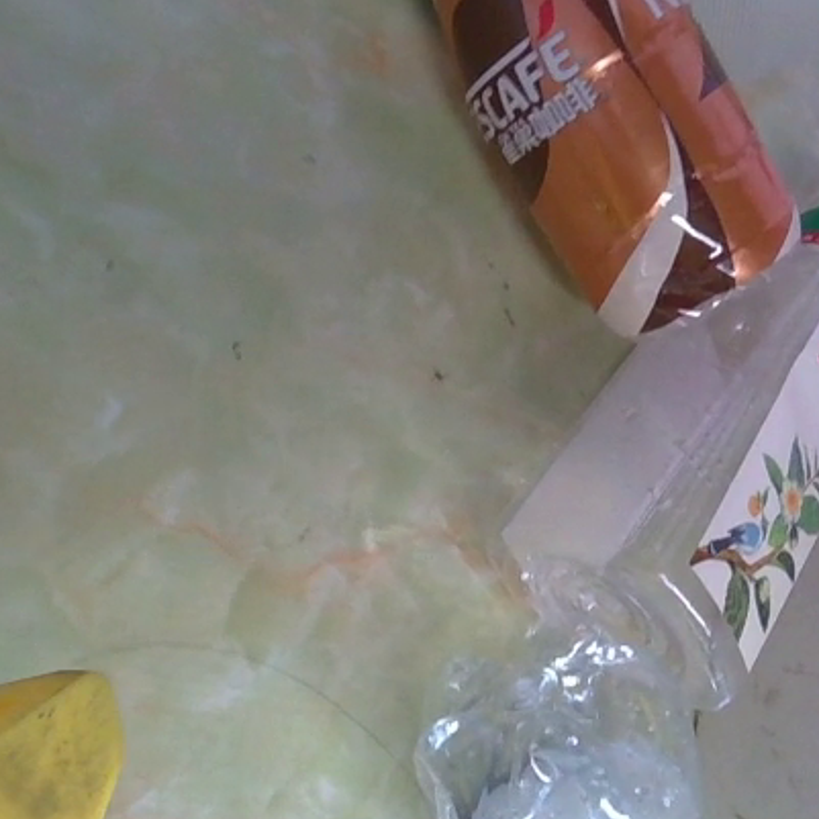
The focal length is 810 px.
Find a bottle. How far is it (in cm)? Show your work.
Location: (603, 99)
Opposite edges: (497, 150), (702, 40)
Apparent size = sqrt((702 - 497)**2 + (150 - 40)**2) = 233 px
Real size ~ 5.4 cm
Depth = focal length * real size / apparent size = 810 * 5.4 / 233 = 18.8 cm
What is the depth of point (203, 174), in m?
0.165
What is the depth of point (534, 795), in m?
0.169
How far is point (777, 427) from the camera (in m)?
0.198
